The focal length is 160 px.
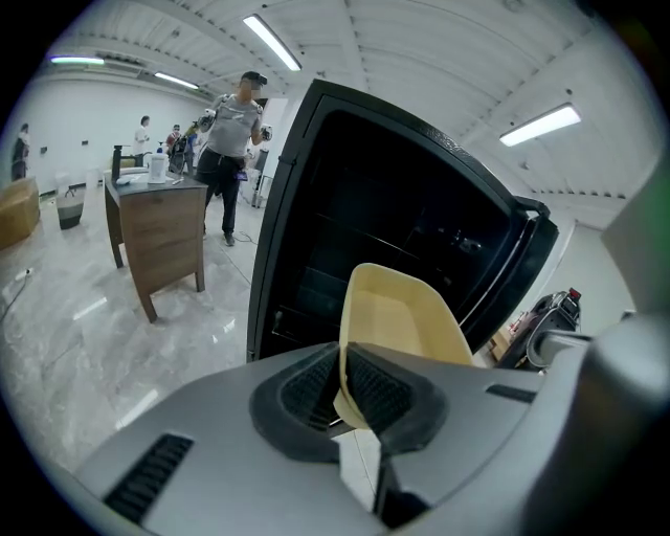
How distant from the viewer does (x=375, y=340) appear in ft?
0.479

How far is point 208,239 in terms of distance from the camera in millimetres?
1540

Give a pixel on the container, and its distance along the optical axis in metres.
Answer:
(404, 320), 0.168 metres

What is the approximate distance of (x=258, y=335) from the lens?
0.292 metres

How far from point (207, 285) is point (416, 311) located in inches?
55.55

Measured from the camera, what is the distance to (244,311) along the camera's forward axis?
1.019 m

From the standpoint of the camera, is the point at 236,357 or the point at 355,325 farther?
the point at 236,357

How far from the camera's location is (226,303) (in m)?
1.005

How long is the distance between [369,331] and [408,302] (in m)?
0.070

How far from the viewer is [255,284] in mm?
239

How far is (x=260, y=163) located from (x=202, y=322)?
11.937 ft

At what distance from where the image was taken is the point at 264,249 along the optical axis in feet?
0.702

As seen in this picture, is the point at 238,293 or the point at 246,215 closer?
the point at 238,293

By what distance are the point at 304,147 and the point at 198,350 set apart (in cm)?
106.1

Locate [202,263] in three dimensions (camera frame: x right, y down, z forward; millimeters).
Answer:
(-911, -25, 890)

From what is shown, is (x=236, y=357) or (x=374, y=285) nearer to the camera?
(x=374, y=285)

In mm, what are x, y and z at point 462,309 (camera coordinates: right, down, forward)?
(226, 76, 235)

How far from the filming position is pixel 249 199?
3248 millimetres
